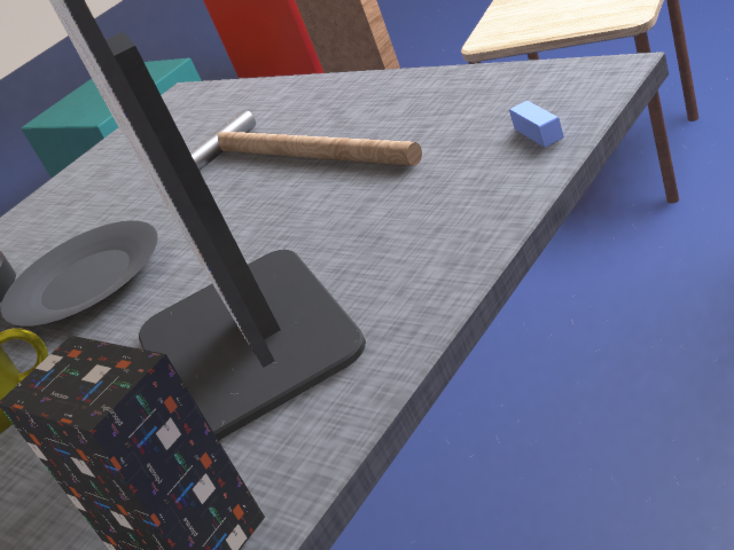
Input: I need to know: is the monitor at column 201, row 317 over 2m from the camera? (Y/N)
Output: N
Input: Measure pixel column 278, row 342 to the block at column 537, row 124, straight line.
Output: 0.34m
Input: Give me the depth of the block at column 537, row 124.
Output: 0.91m
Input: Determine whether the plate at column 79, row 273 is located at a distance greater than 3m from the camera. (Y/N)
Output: N
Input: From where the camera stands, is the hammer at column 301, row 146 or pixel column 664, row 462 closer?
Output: The hammer at column 301, row 146
